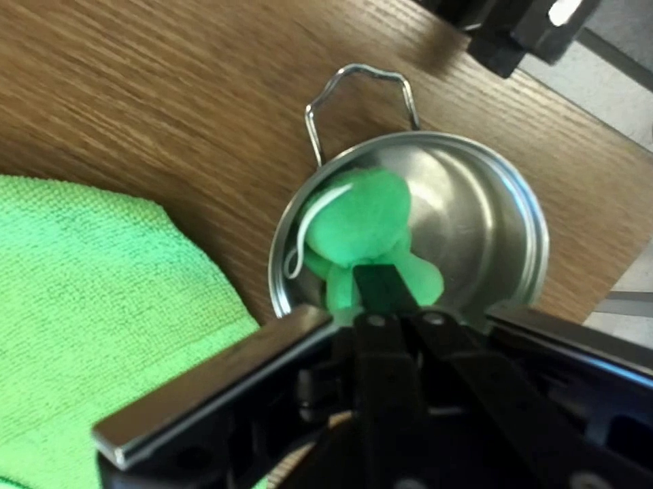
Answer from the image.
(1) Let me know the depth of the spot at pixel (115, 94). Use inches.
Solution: ~7.2 in
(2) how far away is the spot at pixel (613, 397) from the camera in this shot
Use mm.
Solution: ~109 mm
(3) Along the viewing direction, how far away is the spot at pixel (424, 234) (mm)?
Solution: ~209 mm
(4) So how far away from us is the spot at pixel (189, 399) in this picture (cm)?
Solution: ~9.5 cm
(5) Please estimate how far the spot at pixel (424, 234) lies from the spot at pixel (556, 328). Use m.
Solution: ~0.086 m
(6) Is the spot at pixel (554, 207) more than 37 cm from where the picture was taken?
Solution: no
